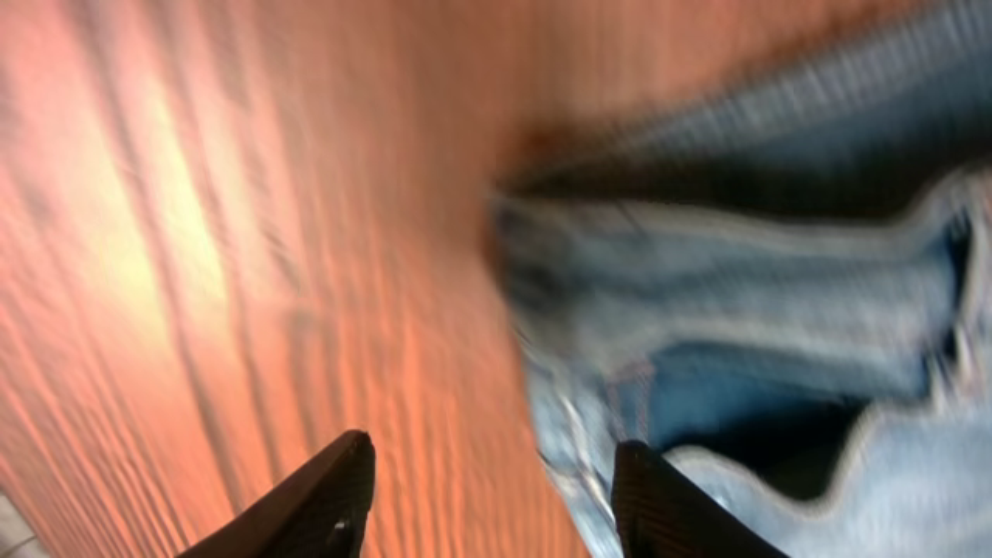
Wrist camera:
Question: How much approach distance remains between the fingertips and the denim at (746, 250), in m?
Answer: Approximately 0.054 metres.

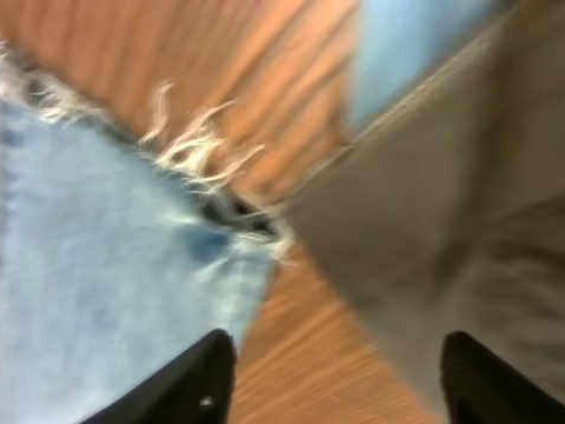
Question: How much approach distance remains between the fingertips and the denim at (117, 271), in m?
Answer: Approximately 0.077 metres.

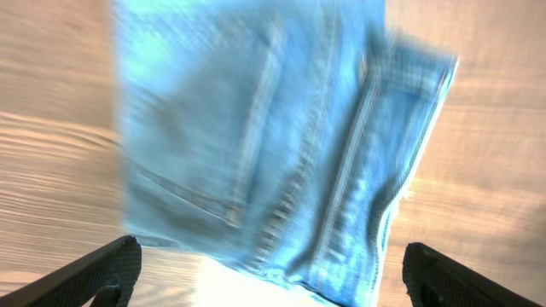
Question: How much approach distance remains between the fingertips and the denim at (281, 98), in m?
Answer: Approximately 0.180 metres.

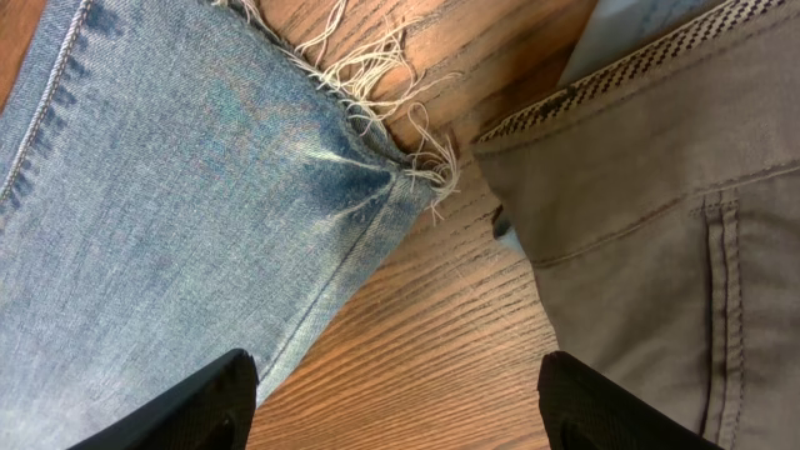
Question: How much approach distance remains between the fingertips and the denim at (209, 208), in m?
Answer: Approximately 0.070 metres.

